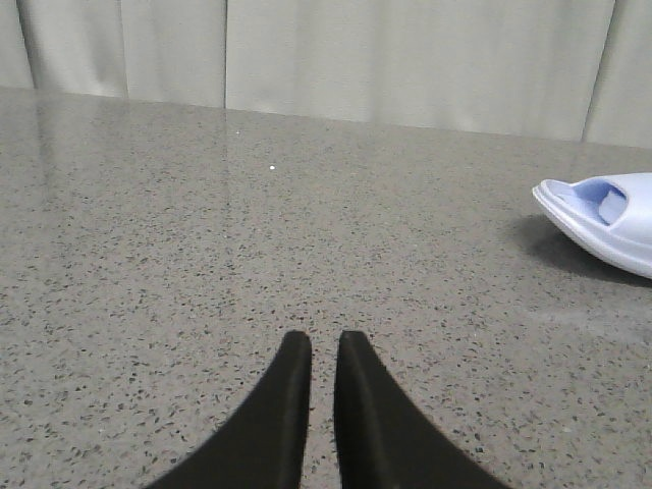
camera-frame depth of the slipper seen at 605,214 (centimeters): 32.8
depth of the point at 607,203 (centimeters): 33.1
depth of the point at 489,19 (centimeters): 56.9
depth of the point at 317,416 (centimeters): 20.1
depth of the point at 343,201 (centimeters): 39.6
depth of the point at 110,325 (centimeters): 23.9
